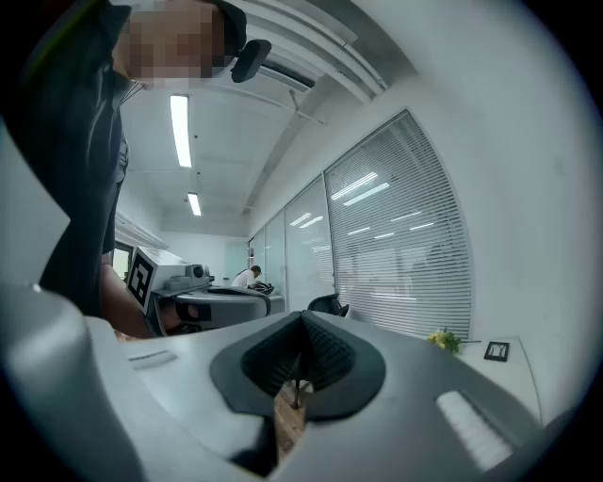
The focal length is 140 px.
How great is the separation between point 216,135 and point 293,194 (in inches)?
70.43

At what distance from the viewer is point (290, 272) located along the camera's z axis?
88.04 inches

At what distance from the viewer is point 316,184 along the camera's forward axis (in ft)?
5.869

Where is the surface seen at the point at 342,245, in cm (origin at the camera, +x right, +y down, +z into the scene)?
(40.5, 5.4, 137.0)

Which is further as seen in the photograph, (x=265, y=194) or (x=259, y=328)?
(x=265, y=194)

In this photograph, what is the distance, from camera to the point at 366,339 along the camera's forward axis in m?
0.061

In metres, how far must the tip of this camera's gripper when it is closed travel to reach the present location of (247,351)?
0.056

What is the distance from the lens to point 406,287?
2.718ft

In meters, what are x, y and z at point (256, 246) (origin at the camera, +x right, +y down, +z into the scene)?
(-1.285, 0.187, 4.031)

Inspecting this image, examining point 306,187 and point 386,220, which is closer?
point 386,220

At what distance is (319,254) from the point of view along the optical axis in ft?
5.378

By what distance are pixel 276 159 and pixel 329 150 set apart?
1.699 meters

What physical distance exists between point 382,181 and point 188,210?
17.613 ft

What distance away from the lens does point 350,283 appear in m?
1.254

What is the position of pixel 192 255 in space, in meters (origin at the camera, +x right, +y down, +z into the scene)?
(-3.562, 0.522, 4.033)

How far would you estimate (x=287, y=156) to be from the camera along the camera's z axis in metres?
2.568

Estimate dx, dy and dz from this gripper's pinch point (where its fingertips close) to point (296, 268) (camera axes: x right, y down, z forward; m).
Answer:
(-0.065, 0.380, 1.991)

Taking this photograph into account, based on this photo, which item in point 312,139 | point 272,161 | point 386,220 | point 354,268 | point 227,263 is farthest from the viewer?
point 227,263

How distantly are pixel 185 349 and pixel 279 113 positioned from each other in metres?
2.592

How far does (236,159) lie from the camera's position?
264.1 cm

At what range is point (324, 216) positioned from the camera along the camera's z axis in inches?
63.25

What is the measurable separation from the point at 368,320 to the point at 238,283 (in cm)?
223.4

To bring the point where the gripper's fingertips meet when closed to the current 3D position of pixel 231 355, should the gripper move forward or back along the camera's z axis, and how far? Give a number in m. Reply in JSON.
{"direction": "back", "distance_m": 0.059}

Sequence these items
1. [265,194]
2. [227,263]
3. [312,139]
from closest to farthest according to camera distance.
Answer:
[312,139]
[265,194]
[227,263]

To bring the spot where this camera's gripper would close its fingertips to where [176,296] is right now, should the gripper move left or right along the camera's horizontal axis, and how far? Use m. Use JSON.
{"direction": "left", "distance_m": 0.133}

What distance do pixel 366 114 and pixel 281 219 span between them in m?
2.096
